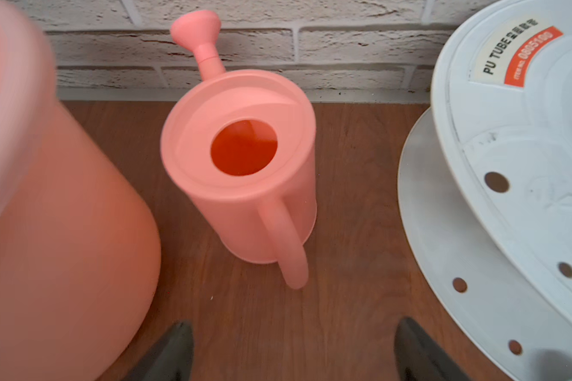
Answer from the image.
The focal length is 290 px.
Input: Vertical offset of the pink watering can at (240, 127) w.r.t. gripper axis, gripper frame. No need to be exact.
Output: Just 25 mm up.
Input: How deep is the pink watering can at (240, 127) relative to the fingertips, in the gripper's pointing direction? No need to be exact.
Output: 115 mm ahead.
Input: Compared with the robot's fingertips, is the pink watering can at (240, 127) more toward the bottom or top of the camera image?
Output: The pink watering can at (240, 127) is nearer the top of the camera image than the robot's fingertips.
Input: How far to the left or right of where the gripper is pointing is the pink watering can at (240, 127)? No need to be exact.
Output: My estimate is 36 mm left.
